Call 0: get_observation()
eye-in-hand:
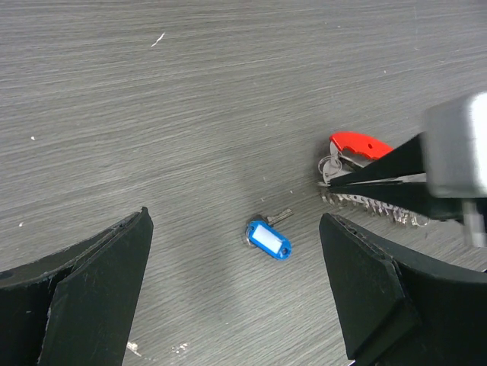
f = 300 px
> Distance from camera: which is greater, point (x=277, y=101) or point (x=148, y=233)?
point (x=277, y=101)
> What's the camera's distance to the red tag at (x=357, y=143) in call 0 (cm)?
34
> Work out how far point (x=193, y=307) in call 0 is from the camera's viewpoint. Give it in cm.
25
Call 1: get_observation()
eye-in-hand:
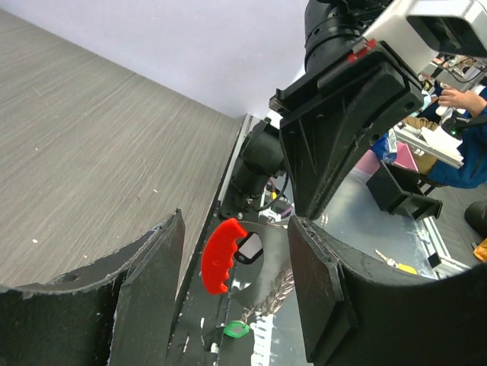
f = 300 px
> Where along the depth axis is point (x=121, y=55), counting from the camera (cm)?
76
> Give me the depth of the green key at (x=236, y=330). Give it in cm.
37
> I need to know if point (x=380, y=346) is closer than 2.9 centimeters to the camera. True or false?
False
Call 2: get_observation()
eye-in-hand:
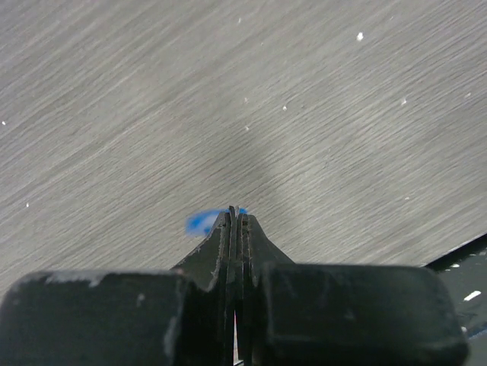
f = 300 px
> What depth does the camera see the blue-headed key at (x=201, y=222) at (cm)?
25
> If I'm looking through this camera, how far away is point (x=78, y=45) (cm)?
24
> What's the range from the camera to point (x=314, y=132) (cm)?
24
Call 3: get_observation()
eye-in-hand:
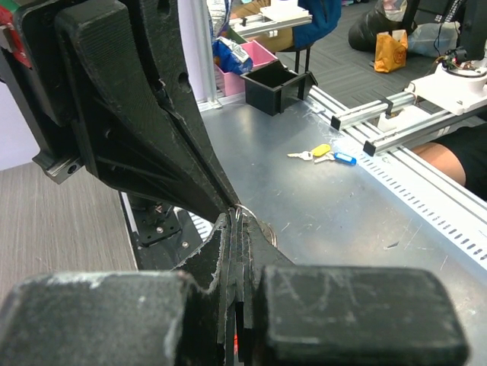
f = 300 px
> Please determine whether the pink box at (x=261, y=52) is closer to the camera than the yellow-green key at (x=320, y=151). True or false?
False
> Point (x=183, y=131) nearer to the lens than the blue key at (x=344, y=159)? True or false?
True
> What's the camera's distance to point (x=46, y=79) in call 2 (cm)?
25
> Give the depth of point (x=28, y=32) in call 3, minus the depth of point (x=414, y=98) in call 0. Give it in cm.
-33
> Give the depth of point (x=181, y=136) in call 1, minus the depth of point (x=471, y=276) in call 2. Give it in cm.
39
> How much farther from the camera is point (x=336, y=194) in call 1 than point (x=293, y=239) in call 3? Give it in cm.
22
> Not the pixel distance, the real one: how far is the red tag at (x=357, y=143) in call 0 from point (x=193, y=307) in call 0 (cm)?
24
